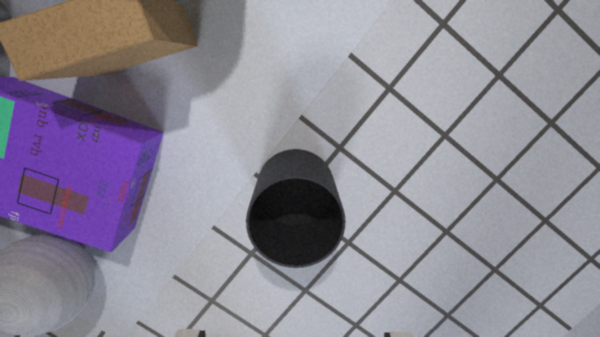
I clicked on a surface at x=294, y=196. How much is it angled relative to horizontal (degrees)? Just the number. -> 0
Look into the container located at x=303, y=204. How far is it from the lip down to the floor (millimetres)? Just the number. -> 55
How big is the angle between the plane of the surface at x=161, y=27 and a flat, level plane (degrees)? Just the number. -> 90
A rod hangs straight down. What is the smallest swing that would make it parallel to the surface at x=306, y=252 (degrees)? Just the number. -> 0
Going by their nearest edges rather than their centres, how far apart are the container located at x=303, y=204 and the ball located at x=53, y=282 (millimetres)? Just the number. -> 115
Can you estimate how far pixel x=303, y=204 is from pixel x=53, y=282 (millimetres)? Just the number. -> 156
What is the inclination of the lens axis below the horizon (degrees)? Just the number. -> 74
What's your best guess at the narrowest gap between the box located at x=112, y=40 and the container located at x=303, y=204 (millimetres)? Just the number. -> 83
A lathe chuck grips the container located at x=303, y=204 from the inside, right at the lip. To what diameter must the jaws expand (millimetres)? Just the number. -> 50
